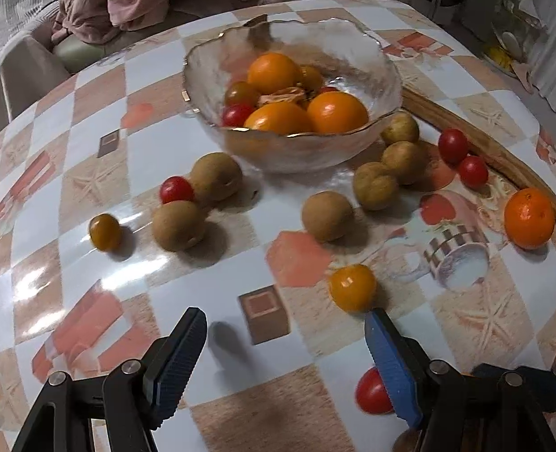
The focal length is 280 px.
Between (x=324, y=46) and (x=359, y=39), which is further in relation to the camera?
(x=324, y=46)

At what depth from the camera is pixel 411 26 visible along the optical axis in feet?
0.81

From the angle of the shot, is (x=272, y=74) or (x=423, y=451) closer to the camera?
(x=423, y=451)

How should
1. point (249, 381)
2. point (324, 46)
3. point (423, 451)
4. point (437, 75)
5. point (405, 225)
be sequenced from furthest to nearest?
1. point (437, 75)
2. point (324, 46)
3. point (405, 225)
4. point (249, 381)
5. point (423, 451)

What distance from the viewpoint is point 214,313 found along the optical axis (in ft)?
0.41

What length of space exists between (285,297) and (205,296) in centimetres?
4.0

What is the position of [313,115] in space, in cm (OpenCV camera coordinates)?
(1.9, -6.0, 14.0)

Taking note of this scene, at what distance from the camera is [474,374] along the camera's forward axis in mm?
93

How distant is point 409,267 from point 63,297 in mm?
206

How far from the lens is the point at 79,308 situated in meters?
0.13

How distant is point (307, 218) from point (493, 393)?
0.348 feet

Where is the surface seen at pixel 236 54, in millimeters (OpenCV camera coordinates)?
(-29, -120, 165)

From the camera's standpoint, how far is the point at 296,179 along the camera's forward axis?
0.513 ft

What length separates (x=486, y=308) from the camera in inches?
4.64

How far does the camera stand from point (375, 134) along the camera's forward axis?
12.4 centimetres

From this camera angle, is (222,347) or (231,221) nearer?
(222,347)

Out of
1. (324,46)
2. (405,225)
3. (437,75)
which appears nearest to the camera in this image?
(405,225)

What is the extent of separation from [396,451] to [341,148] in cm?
15.1

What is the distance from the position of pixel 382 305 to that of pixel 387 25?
1.022 ft

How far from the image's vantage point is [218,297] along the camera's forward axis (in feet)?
0.42

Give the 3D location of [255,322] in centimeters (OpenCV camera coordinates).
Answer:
(-1.1, 4.5, 12.4)

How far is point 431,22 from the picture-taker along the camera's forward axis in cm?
25.8

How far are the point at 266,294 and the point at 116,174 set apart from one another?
5.23 inches
